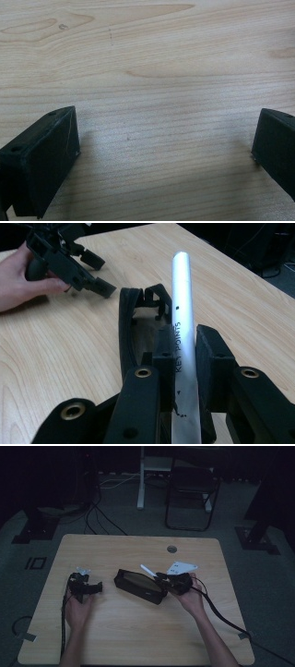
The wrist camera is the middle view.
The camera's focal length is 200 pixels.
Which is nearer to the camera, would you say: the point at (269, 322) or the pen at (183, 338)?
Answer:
pen at (183, 338)
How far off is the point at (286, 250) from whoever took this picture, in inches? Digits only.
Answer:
53.2
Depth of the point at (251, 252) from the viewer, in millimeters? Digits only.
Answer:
1378
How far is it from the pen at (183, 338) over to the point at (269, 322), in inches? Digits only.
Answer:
11.4
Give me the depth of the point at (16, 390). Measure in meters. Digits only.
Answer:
0.240
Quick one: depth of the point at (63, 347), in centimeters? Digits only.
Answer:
27.9
